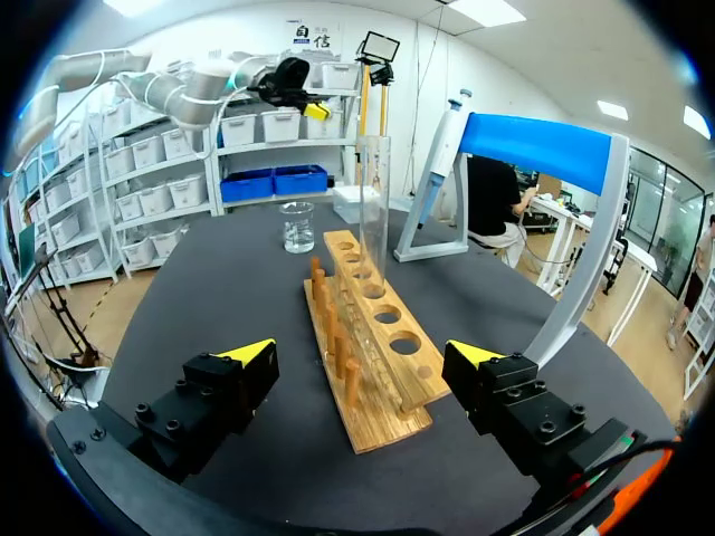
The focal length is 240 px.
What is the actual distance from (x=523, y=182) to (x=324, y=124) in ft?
5.723

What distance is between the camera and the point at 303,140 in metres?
1.567

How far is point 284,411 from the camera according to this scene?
0.565 feet

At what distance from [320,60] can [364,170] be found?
2420 mm

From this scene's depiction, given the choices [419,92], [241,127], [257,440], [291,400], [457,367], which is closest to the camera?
[457,367]

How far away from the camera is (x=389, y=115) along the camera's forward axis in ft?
7.040

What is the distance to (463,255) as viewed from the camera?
0.447m

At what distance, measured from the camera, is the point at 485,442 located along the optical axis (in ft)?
0.457

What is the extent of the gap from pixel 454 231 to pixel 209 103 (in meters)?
0.657

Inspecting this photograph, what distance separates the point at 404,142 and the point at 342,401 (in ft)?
8.652

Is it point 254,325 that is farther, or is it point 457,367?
point 254,325

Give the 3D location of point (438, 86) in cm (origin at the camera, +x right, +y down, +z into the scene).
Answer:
(90.1, -206.0, 212.3)

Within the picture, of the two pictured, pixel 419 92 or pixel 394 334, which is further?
pixel 419 92

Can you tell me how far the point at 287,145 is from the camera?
154.5cm

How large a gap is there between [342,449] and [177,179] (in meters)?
2.480

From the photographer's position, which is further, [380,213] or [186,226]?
[186,226]

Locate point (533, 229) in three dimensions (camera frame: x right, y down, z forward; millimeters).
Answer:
(2619, -477, 2896)

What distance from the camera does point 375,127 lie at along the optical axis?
2131 mm

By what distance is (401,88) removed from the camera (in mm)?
2030

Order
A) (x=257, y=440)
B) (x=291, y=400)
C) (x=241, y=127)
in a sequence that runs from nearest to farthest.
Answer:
1. (x=257, y=440)
2. (x=291, y=400)
3. (x=241, y=127)

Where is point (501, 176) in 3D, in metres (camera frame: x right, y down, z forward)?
(0.897, -0.541, 1.267)

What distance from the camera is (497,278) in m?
0.374

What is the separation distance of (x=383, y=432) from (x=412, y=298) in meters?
0.203
